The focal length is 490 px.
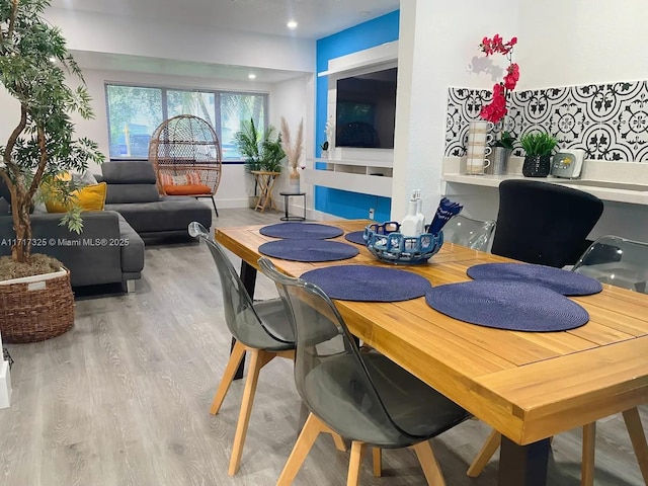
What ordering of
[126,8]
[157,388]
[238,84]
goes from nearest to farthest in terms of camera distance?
1. [157,388]
2. [126,8]
3. [238,84]

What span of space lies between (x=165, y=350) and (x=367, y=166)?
11.1 ft

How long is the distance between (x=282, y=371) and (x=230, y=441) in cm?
62

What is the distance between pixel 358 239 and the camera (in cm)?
192

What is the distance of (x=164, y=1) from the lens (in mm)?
4766

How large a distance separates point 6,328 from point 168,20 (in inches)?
165

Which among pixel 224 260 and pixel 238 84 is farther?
pixel 238 84

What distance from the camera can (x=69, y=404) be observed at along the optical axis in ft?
6.71

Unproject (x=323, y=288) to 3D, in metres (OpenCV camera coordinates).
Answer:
(0.00, 0.12, 1.28)

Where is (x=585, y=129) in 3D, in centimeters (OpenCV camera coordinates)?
(140, -61, 261)

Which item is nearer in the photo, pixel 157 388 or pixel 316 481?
pixel 316 481

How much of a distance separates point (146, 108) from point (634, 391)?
25.3 ft

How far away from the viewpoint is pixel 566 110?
2.71 metres

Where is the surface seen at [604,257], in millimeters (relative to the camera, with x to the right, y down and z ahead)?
(980, 51, 1700)

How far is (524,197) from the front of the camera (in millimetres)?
2182

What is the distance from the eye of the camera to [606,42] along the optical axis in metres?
2.49

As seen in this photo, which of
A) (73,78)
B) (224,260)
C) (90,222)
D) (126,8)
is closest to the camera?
(224,260)

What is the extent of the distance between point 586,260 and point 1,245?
123 inches

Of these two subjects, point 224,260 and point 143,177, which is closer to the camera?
point 224,260

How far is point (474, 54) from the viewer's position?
2842 millimetres

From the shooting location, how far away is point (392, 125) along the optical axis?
5094mm

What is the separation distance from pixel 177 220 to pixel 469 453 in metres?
3.98

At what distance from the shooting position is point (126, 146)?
7391mm
